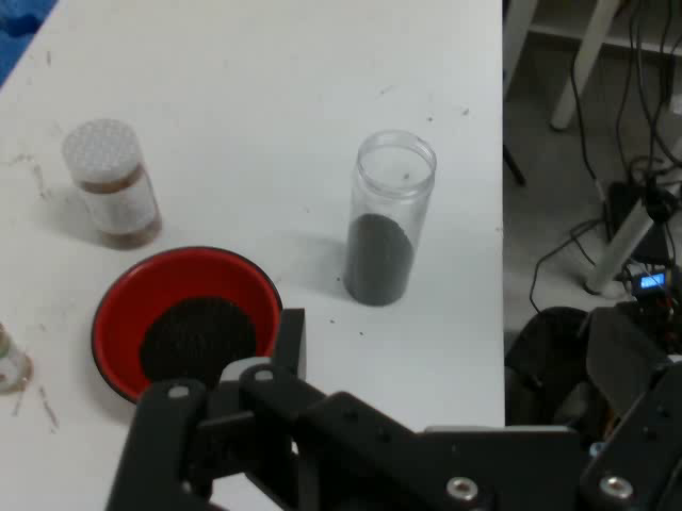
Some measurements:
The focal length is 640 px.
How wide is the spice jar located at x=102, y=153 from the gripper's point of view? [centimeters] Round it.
approx. 6cm

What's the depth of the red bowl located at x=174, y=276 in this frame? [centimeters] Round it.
approx. 59cm

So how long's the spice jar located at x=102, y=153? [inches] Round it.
approx. 5in

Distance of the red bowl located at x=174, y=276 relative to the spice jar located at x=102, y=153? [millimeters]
approx. 123mm

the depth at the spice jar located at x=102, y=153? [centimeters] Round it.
approx. 56cm

